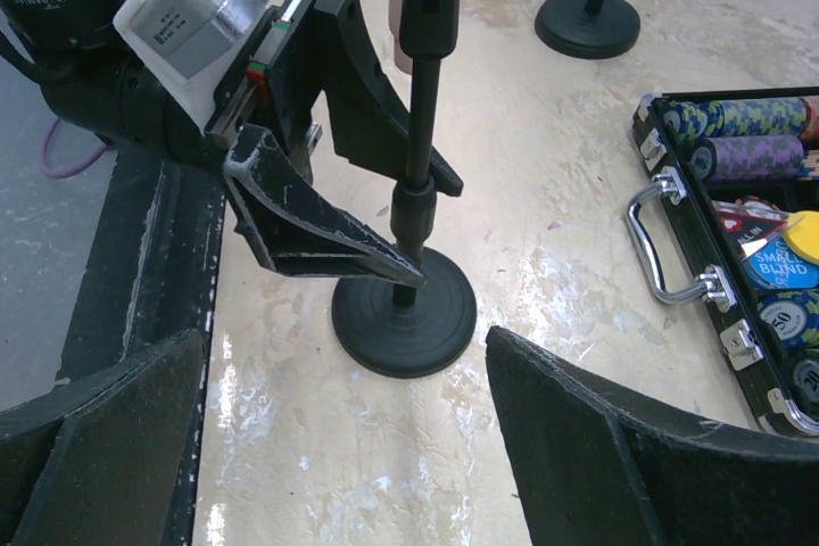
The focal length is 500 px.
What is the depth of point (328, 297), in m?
0.393
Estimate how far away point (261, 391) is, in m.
0.356
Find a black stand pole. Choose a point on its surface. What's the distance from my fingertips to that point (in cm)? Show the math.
Where the fingertips would meet: pixel (339, 367), depth ≈ 14.8 cm
Black stand pole: pixel (589, 29), depth ≈ 52.4 cm
Ahead = object depth − fingertip depth = 52.4 − 14.8 = 37.6 cm
Right of the fingertips ≈ 26.4 cm
Down from the fingertips ≈ -29.5 cm
Straight-line distance = √(ahead² + right² + down²) = √(37.6² + 26.4² + (-29.5)²) = 54.6 cm
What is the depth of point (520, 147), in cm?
46.3
